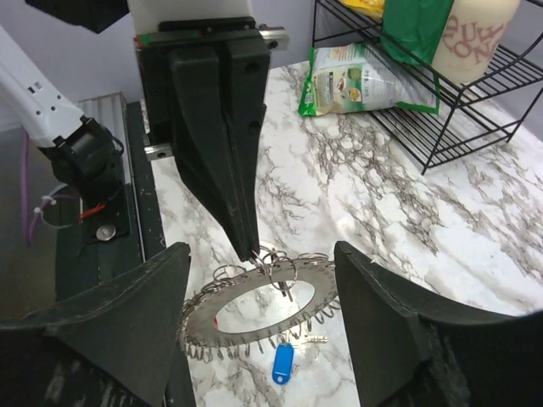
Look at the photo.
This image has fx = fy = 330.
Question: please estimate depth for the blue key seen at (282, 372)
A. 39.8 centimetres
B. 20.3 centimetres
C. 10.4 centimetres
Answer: A

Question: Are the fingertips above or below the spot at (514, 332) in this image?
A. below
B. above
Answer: B

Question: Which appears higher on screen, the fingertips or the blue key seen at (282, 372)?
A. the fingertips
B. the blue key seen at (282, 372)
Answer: A

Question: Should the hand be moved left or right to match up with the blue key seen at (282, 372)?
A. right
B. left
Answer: A

